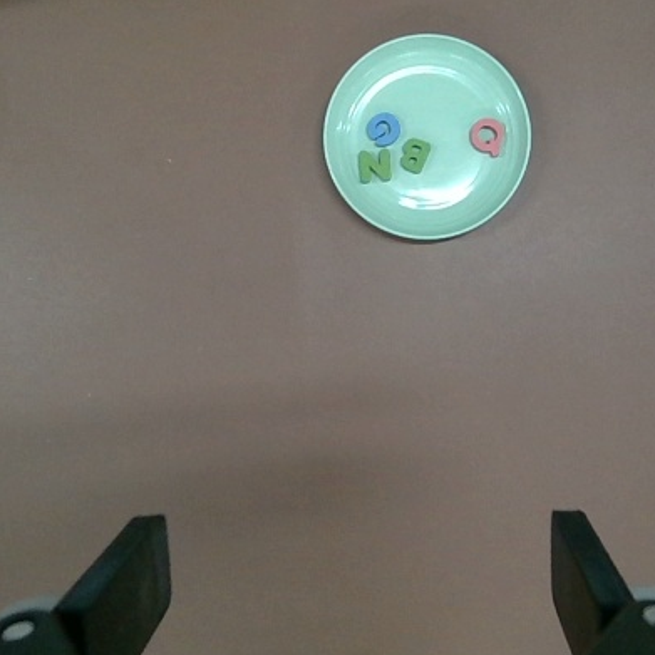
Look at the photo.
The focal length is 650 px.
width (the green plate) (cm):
19.6
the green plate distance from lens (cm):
63.1
